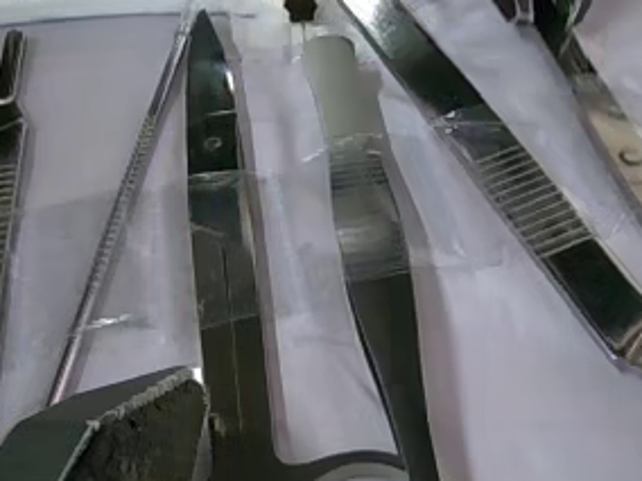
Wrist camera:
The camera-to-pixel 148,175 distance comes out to 6 inches.
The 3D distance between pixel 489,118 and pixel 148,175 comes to 2 inches.
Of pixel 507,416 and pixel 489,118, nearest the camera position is pixel 507,416.
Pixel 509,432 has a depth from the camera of 4 inches.
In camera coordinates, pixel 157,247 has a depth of 5 inches.
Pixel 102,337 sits 5 inches from the camera.
